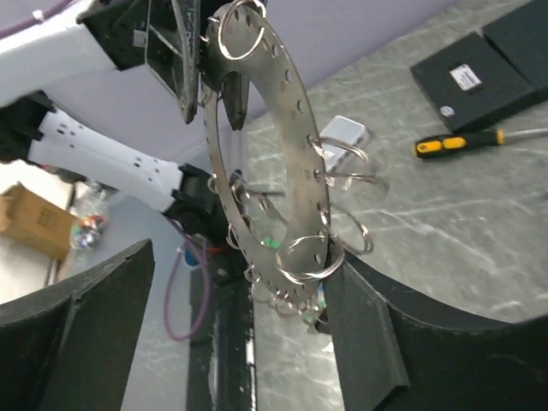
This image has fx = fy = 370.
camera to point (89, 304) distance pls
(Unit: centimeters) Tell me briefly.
The estimated depth of point (89, 304) from the camera is 9.0 cm.
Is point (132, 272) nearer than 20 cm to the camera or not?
Yep.
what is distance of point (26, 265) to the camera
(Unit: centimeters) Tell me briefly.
Point (26, 265) appears at a camera distance of 252.0 cm.
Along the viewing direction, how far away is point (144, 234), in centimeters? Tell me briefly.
Seen from the camera, point (144, 234) lies at a depth of 81.2 cm.
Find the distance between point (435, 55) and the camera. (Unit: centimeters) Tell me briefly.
The range from the camera to point (435, 55) is 57.7 cm.
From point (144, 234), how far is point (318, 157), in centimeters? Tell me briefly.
The direct distance between point (144, 234) and point (318, 157) works out to 75.3 cm.
